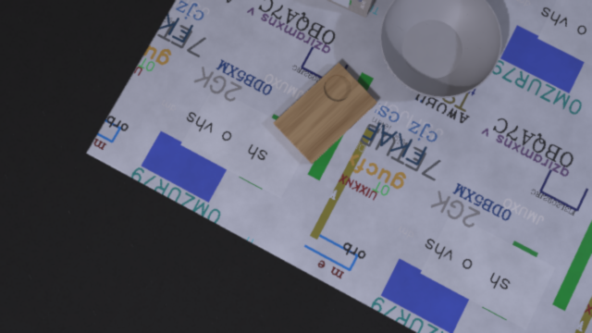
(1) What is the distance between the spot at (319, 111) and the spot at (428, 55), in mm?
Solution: Approximately 170 millimetres.
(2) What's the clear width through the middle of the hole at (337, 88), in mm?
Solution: Approximately 37 millimetres.
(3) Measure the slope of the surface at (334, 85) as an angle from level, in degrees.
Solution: Approximately 0°.
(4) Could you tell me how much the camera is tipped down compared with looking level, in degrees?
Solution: Approximately 84°.
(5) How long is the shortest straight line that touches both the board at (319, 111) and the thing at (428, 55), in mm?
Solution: Approximately 40 millimetres.
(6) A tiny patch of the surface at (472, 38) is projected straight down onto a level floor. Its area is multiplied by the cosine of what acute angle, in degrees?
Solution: Approximately 37°.
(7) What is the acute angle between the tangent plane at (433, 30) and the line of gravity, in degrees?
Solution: Approximately 90°.
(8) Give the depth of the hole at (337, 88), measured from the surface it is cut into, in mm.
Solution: Approximately 5 millimetres.
